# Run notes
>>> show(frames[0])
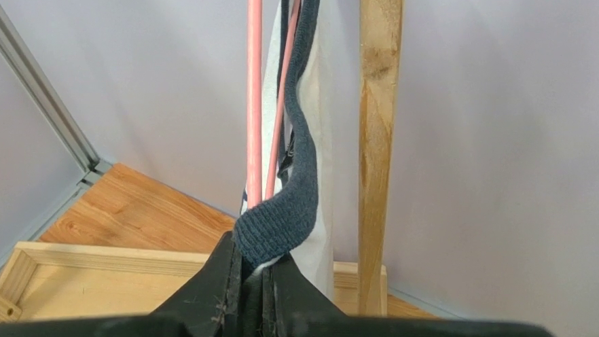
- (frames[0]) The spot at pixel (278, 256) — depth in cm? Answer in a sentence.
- The depth of the spot at pixel (278, 256) is 11.7 cm.
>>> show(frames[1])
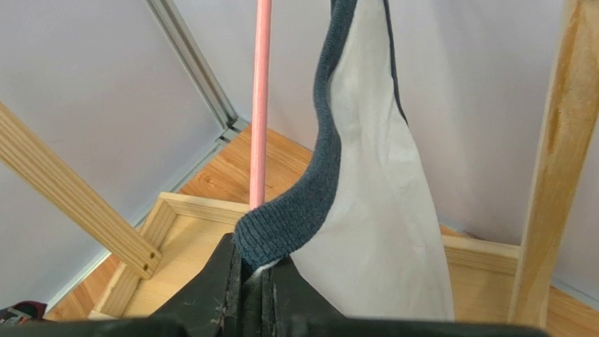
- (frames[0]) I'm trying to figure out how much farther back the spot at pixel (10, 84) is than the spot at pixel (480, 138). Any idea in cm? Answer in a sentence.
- From the viewpoint, the spot at pixel (10, 84) is farther than the spot at pixel (480, 138) by approximately 30.6 cm.
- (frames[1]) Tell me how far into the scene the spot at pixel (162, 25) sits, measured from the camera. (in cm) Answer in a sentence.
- Along the camera's viewing axis, the spot at pixel (162, 25) is 74.5 cm out.
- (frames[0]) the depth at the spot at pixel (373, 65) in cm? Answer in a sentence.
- The z-distance from the camera to the spot at pixel (373, 65) is 19.4 cm.
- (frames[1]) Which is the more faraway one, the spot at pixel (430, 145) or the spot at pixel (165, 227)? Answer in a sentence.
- Of the spot at pixel (430, 145) and the spot at pixel (165, 227), the more remote from the camera is the spot at pixel (165, 227).
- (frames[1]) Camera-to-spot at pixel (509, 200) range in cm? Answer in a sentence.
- The distance between the lens and the spot at pixel (509, 200) is 50.0 cm.
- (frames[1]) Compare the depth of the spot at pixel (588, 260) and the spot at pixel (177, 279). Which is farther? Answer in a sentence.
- Of the spot at pixel (588, 260) and the spot at pixel (177, 279), the one with the larger depth is the spot at pixel (177, 279).
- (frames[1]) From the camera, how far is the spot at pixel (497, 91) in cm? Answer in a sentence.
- Relative to the camera, the spot at pixel (497, 91) sits at a depth of 40.6 cm.
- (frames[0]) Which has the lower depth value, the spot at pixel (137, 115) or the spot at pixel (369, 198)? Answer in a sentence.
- Of the spot at pixel (137, 115) and the spot at pixel (369, 198), the lower depth value goes to the spot at pixel (369, 198).
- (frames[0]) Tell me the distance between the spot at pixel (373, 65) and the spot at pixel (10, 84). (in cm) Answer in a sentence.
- The spot at pixel (10, 84) lies at a distance from the spot at pixel (373, 65) of about 71.7 cm.
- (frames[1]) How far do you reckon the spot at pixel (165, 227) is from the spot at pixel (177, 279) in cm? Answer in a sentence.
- The estimated distance from the spot at pixel (177, 279) to the spot at pixel (165, 227) is 10.4 cm.
